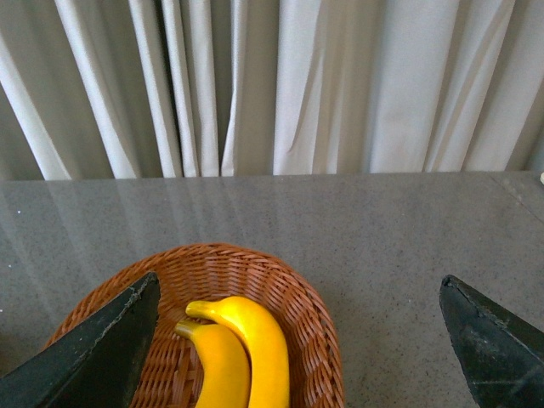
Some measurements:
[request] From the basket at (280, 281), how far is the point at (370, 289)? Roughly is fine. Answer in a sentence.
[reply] A straight line from the basket at (280, 281) to the point at (370, 289) would be 134 mm long.
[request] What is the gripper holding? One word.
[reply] Nothing
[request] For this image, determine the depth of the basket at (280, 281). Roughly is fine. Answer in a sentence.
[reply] The image puts the basket at (280, 281) at a depth of 341 mm.
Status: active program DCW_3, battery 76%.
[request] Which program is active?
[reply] Program DCW_3
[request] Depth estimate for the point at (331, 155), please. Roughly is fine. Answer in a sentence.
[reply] The range from the camera to the point at (331, 155) is 636 mm.
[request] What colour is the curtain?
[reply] The curtain is off-white.
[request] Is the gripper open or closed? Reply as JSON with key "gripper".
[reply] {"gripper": "open"}
